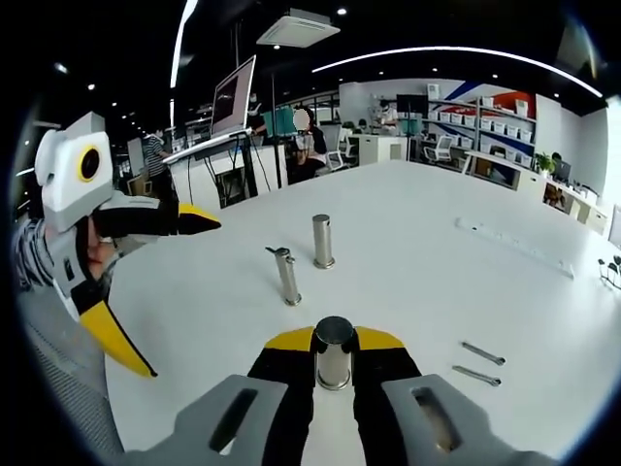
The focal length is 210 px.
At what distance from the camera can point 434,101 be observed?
3.61m

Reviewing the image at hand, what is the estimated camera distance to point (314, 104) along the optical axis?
4.89m

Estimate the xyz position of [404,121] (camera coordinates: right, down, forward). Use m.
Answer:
(1.630, -2.333, 3.448)

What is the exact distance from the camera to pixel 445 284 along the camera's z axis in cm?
20.7

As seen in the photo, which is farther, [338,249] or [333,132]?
[333,132]

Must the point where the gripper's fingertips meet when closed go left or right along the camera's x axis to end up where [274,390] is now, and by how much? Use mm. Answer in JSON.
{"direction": "left", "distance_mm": 20}

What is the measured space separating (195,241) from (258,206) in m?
0.17

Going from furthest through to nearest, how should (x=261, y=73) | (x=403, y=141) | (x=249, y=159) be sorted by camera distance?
(x=403, y=141), (x=261, y=73), (x=249, y=159)

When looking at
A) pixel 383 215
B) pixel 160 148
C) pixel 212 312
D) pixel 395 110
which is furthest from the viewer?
pixel 395 110

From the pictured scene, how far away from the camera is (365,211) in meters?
0.39

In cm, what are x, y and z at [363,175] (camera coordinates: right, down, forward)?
(13.3, -20.7, 65.3)

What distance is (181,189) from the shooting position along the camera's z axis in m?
1.53

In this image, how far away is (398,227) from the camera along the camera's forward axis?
331 millimetres

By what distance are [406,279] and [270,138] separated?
1774mm

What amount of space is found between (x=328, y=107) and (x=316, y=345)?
20.575 feet

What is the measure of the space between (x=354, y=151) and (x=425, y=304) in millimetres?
3672

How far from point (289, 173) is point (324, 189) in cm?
187.4

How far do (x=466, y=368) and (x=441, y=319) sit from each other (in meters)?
0.06

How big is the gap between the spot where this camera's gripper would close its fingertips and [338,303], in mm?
76

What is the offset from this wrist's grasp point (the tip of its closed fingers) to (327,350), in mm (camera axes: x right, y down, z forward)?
(-2, 0, -26)

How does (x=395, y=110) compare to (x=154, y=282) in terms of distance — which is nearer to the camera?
(x=154, y=282)

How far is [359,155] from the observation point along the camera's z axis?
332.6 cm

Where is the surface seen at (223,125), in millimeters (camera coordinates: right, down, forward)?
(-342, -383, 569)

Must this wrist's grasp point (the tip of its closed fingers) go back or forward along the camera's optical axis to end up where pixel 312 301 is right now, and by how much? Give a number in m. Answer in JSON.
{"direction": "forward", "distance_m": 0.079}

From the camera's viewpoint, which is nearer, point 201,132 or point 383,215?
point 383,215

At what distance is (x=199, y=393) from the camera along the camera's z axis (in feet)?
0.35

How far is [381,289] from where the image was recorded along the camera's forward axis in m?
0.21
